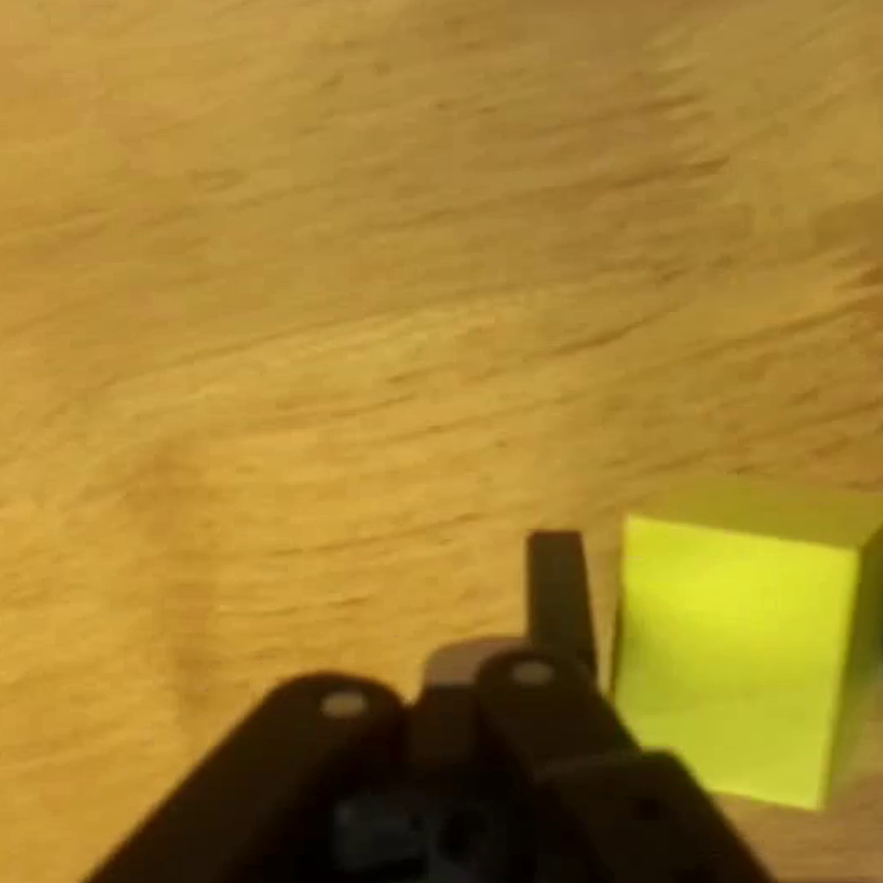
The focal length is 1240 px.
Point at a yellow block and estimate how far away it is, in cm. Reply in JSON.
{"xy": [758, 556], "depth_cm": 14.5}
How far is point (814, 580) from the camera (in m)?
0.143
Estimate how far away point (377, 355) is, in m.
0.186
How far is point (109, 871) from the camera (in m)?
0.096
